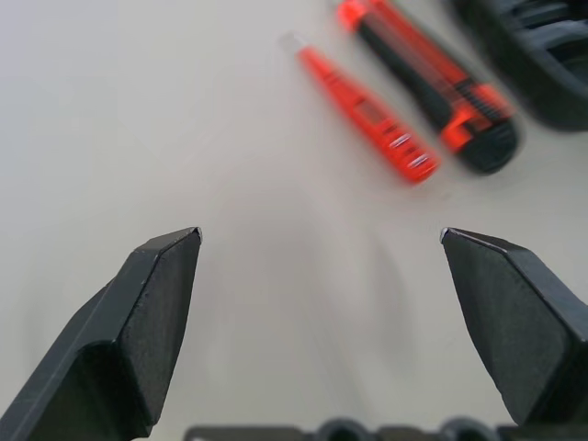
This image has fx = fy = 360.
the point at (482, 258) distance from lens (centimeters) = 8
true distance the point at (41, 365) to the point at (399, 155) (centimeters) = 16
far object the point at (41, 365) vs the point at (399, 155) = point at (399, 155)
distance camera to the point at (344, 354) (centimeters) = 15
